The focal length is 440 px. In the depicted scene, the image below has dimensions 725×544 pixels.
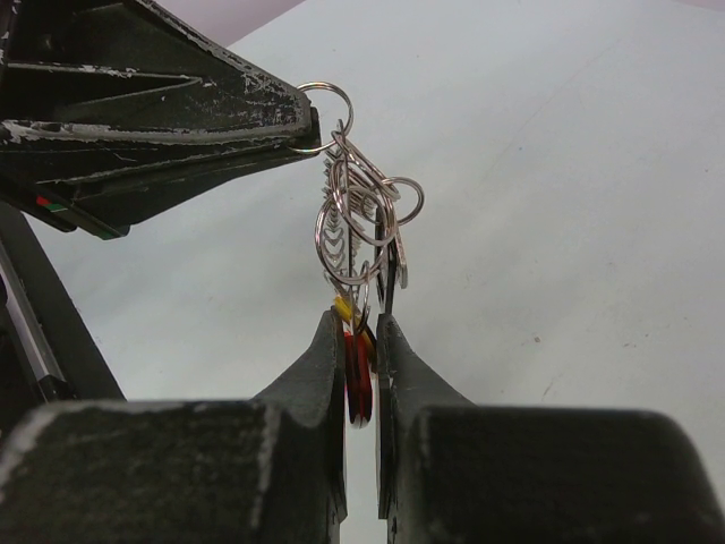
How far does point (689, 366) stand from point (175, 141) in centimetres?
32.1

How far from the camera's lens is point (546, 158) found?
0.41 metres

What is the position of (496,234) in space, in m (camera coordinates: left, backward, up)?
(-0.107, -0.368, 0.034)

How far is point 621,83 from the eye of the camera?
447 millimetres

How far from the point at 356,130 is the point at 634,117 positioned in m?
0.27

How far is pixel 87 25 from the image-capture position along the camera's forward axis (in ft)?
0.43

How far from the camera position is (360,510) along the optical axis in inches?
4.43

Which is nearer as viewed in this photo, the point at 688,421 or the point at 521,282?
the point at 688,421

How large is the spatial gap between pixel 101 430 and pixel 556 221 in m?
0.38

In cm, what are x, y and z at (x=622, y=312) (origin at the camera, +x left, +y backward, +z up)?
(-18.1, -31.1, -2.7)

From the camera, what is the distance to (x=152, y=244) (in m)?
0.43

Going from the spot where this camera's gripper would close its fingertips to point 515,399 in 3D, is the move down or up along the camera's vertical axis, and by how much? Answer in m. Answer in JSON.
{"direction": "down", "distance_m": 0.065}

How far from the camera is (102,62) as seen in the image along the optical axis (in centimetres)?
12.6

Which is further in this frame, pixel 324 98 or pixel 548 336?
pixel 324 98

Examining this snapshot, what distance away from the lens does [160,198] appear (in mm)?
144

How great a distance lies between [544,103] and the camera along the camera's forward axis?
449mm

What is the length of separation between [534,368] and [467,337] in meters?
0.05

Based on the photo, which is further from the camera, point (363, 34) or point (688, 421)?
point (363, 34)

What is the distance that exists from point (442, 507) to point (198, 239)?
0.43m

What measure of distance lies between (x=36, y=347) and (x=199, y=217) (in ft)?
0.59

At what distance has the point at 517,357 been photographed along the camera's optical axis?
1.006ft

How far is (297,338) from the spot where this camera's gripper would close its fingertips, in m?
0.21

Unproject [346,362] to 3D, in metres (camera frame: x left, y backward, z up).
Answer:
(0.005, -0.105, -0.021)

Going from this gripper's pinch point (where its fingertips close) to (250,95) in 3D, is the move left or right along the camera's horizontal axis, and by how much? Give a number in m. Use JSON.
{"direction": "left", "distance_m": 0.031}

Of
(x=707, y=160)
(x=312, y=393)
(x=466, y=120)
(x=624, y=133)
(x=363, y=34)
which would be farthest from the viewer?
(x=363, y=34)

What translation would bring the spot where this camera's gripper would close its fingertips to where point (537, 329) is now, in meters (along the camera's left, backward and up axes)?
(-0.123, -0.166, -0.022)

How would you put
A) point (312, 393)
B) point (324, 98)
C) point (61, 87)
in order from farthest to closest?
point (324, 98)
point (61, 87)
point (312, 393)
